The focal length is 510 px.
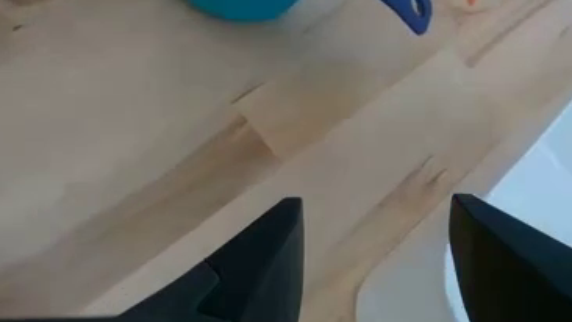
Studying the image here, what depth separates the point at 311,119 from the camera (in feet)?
0.92

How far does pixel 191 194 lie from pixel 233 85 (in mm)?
66

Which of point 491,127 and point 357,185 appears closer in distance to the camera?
point 357,185

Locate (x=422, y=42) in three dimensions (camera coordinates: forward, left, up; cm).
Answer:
(33.6, -9.4, 8.1)

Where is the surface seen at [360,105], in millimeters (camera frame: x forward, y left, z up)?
(296, -44, 33)

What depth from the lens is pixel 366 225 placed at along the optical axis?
26.5 cm

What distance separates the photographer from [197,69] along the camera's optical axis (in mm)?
267

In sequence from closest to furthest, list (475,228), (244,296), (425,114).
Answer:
1. (244,296)
2. (475,228)
3. (425,114)

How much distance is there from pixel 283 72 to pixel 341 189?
74mm

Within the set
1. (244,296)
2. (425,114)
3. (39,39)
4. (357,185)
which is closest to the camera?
(244,296)

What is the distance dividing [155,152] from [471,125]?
0.653ft

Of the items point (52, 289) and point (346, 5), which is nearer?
point (52, 289)

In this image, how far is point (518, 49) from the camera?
0.37 metres

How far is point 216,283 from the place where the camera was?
6.9 cm

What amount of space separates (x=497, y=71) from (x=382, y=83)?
0.10 metres

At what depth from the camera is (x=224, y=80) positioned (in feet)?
0.89

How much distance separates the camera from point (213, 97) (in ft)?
0.86

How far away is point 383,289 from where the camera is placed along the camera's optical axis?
0.709ft

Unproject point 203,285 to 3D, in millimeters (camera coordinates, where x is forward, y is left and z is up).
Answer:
(69, 11, -16)

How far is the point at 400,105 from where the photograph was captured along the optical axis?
1.007 ft

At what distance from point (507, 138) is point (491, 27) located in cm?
9.8

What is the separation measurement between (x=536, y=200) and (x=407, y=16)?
146mm

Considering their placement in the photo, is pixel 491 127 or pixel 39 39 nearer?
pixel 39 39
